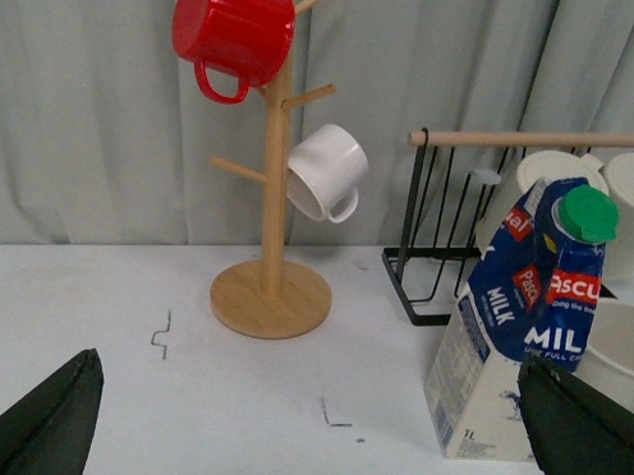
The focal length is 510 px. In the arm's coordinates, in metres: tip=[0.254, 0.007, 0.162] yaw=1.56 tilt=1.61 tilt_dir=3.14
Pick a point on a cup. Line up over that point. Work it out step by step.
Cup: at (326, 164)
Where the gripper would land: below the picture
Gap right in the picture ~ 0.060 m
Gap up in the picture ~ 0.370 m
Picture right, in the arm's axes = (cos(yaw), sin(yaw)) = (cos(1.56), sin(1.56)) = (0.011, 1.000)
Picture up, in the arm's axes = (-sin(yaw), cos(yaw)) = (-1.000, 0.011)
Move = gap right * picture right + gap up * picture up = 0.060 * (0.011, 1.000) + 0.370 * (-1.000, 0.011) = (-0.369, 0.064) m
Goal = tip + move = (0.254, 0.007) + (-0.369, 0.064) = (-0.115, 0.071) m
Distance to move = sqrt((-0.369)**2 + 0.064**2) = 0.375 m
Already lined up (within 0.02 m)? 0.375 >= 0.02, so no
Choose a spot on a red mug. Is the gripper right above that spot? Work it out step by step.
Red mug: at (233, 23)
Where the gripper would land: below the picture
Gap right in the picture ~ -0.025 m
Gap up in the picture ~ 0.308 m
Picture right, in the arm's axes = (cos(yaw), sin(yaw)) = (cos(1.56), sin(1.56)) = (0.011, 1.000)
Picture up, in the arm's axes = (-sin(yaw), cos(yaw)) = (-1.000, 0.011)
Move = gap right * picture right + gap up * picture up = -0.025 * (0.011, 1.000) + 0.308 * (-1.000, 0.011) = (-0.308, -0.022) m
Goal = tip + move = (0.254, 0.007) + (-0.308, -0.022) = (-0.054, -0.015) m
Distance to move = sqrt((-0.308)**2 + (-0.022)**2) = 0.309 m
Lined up (within 0.02 m)? 0.309 >= 0.02, so no
